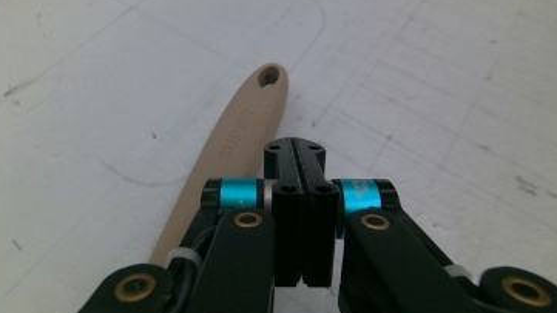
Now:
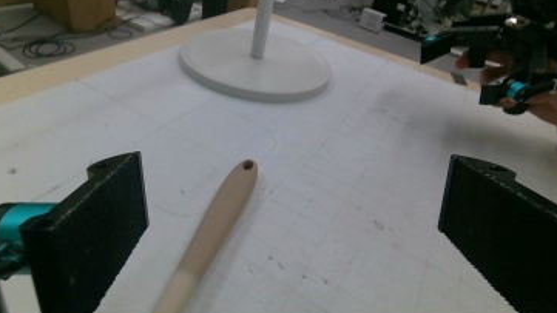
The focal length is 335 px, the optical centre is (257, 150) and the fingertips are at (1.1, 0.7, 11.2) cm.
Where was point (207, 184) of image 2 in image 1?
[199, 116]
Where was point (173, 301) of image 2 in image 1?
out of view
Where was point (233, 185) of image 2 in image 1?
[242, 118]
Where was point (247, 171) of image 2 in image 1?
[268, 88]
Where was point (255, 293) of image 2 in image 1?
out of view
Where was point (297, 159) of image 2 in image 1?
[363, 51]
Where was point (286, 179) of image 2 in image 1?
[342, 95]
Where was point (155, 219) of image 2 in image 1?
[104, 196]
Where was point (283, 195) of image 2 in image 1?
[336, 129]
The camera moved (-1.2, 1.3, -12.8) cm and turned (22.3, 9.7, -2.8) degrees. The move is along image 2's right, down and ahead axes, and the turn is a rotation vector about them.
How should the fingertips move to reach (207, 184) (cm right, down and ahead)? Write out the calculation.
Same point in image 1: (199, 116)
Lens distortion: small
Corrected for the turn = (199, 116) rotated by (-22.3, -9.7, 2.8) degrees = (133, 246)
Disparity in x = 133 − 207 = -74 px
Pixels from centre = 133 − 257 = -124 px
Depth = (focal length × move right − pixels from centre × move ahead) ÷ disparity = (335 × (-1.2) − (-124) × (-12.8)) ÷ (-74) = (-402 − 1587.2) ÷ (-74) = -1989.2 ÷ (-74) = 26.9 cm
Right of the camera = (x − centre x) × depth ÷ focal length = (207 − 257) × 26.9 ÷ 335 = -4.0 cm
Down from the camera = (y − centre y) × depth ÷ focal length = (184 − 150) × 26.9 ÷ 335 = 2.7 cm
From the fingertips = (right, down, depth) − fingertips = (-4.0, 2.7, 26.9) − (1.1, 0.7, 11.2) = (-5.1, 2.0, 15.7) cm
Is that point where the fingertips would close? no
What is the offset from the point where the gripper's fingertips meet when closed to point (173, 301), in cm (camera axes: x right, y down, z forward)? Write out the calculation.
Same point in image 1: out of view, so can't triangulate
Depth by eye ≈ 18.6 cm
Right of the camera = (x − centre x) × depth ÷ focal length = (173 − 257) × 18.6 ÷ 335 = -4.7 cm
Down from the camera = (y − centre y) × depth ÷ focal length = (301 − 150) × 18.6 ÷ 335 = 8.4 cm
From the fingertips = (right, down, depth) − fingertips = (-4.7, 8.4, 18.6) − (1.1, 0.7, 11.2) = (-5.8, 7.7, 7.4) cm
Is that point where the fingertips would close? no
